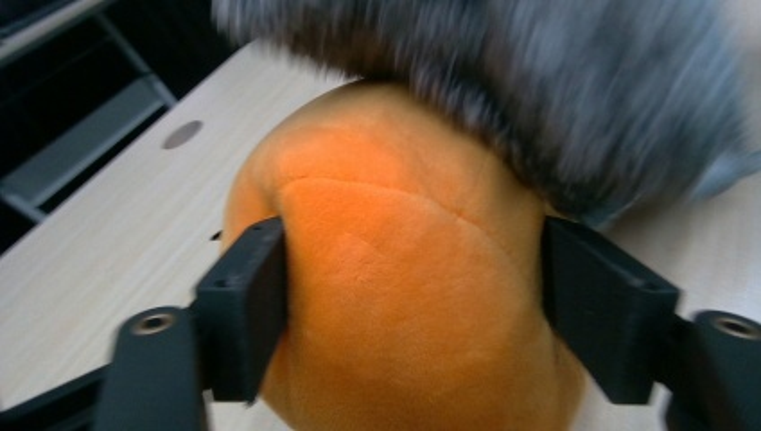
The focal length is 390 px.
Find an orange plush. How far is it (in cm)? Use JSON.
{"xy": [420, 347], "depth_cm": 7.7}
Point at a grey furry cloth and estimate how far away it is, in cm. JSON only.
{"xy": [591, 85], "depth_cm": 8.6}
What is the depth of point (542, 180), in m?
0.100
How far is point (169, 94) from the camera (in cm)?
183.1
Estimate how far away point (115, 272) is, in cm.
29.4
